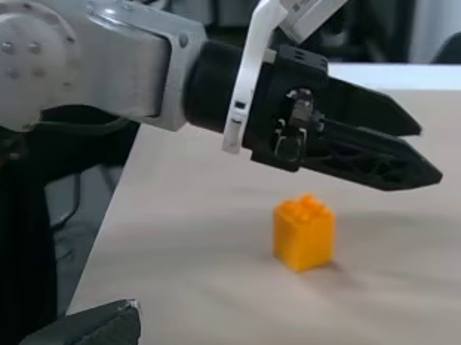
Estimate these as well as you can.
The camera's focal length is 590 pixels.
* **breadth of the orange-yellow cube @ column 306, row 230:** 4 centimeters
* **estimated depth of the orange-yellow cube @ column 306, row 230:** 36 centimeters
